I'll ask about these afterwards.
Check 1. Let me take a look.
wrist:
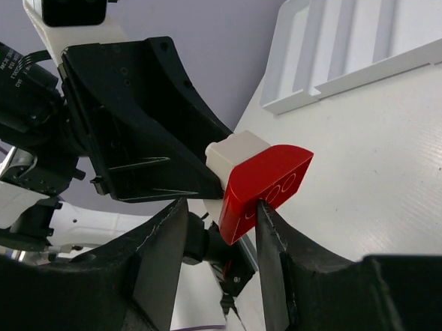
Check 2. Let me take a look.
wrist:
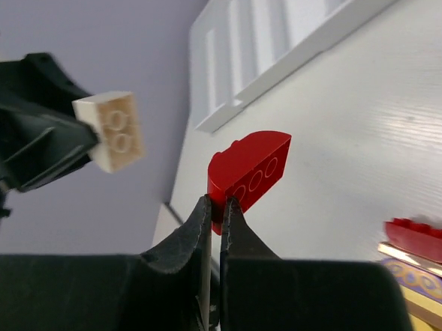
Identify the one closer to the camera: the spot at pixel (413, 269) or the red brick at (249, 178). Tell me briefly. The closer one is the red brick at (249, 178).
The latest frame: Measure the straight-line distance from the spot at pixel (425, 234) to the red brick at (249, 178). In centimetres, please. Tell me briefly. About 17.6 centimetres apart.
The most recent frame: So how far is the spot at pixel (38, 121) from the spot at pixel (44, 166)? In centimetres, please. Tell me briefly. About 3.1 centimetres, straight-line.
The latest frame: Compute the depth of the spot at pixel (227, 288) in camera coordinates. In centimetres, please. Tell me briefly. Its depth is about 3.1 centimetres.
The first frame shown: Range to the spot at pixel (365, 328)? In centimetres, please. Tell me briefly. Close to 3.1 centimetres.
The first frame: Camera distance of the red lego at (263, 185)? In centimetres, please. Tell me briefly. Roughly 13.9 centimetres from the viewpoint.
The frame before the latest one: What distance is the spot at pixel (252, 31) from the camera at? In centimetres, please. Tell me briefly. Approximately 72.4 centimetres.
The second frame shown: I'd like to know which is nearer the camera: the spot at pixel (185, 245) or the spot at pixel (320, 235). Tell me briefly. The spot at pixel (185, 245) is the nearer one.
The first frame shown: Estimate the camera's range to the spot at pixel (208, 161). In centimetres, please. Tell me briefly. About 15.9 centimetres.
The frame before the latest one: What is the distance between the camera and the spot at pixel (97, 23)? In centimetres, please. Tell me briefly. Approximately 20.0 centimetres.
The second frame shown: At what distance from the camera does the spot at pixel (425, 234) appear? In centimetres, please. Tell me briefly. 22.7 centimetres, roughly.
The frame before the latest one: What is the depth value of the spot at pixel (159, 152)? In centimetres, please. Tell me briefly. That's 16.8 centimetres.
